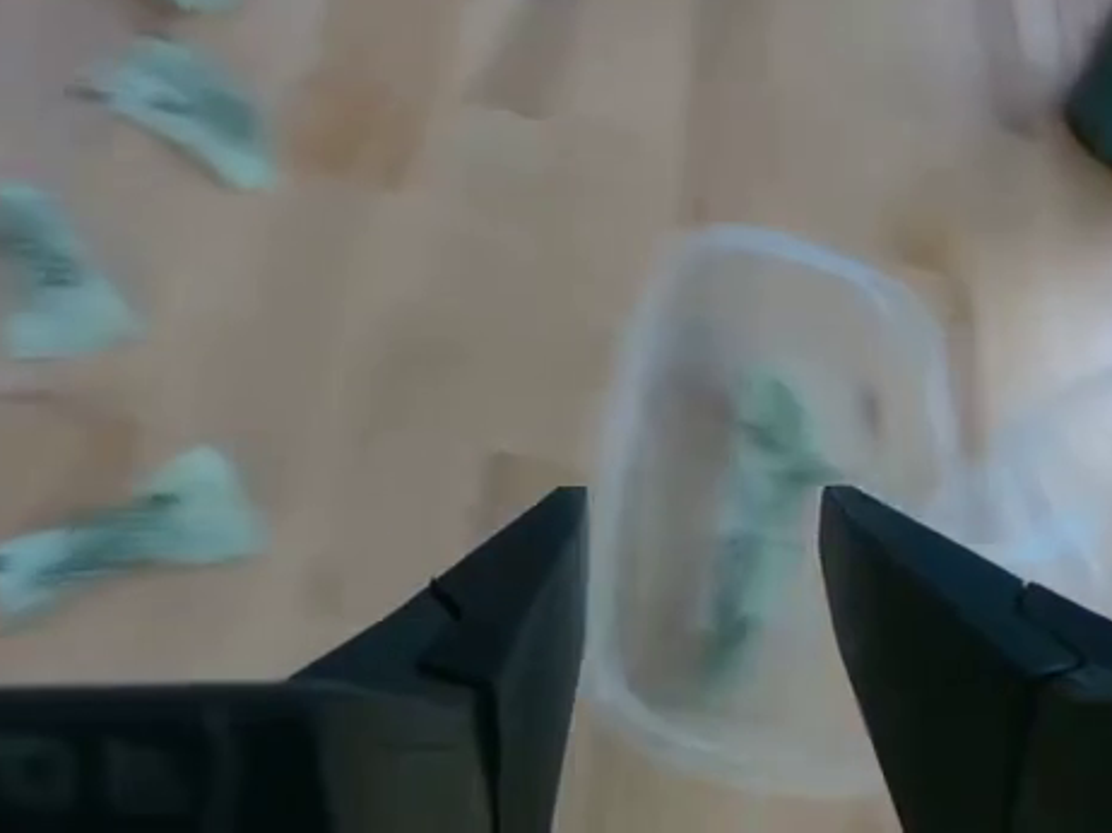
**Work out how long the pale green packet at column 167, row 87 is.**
Around 5.4 cm, longest side.

